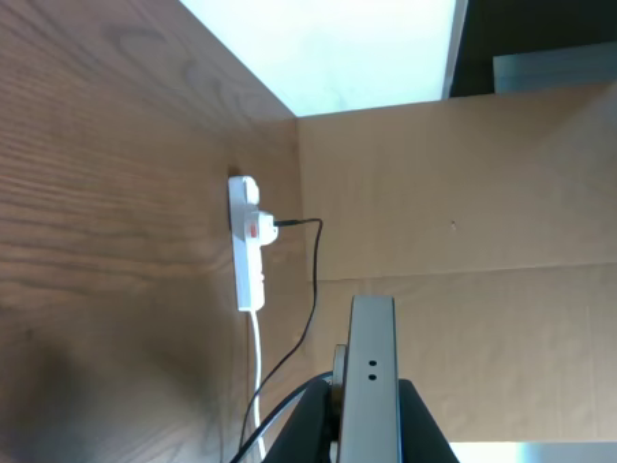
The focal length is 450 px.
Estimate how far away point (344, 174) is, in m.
1.07
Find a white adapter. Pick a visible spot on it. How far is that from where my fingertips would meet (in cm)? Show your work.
Where the fingertips would meet: at (359, 403), depth: about 9.5 cm
White adapter: at (253, 224), depth: about 65.3 cm
Ahead = object depth - fingertip depth = 65.3 - 9.5 = 55.8 cm
Right of the fingertips: about -16.2 cm
Down from the fingertips: about -6.6 cm
Distance = sqrt(ahead^2 + right^2 + down^2) = sqrt(55.8^2 + (-16.2)^2 + (-6.6)^2) = 58.5 cm
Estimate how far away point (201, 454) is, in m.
0.54
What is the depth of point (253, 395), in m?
0.71
